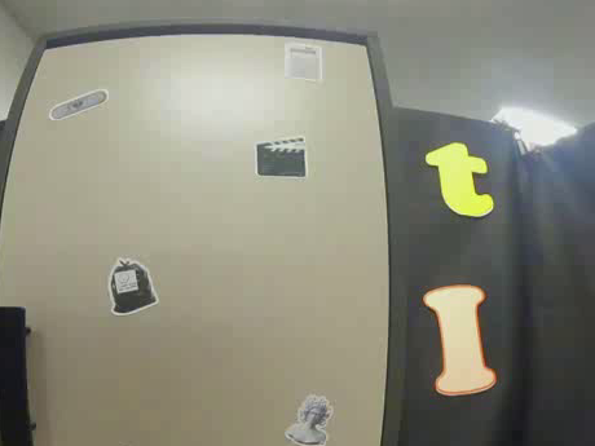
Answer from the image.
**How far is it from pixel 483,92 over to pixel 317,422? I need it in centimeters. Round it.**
203 cm

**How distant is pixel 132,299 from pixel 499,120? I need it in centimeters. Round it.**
129 cm

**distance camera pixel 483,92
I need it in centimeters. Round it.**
183 cm

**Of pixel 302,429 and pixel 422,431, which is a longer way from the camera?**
pixel 422,431

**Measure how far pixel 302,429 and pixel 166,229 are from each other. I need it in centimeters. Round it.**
23 cm

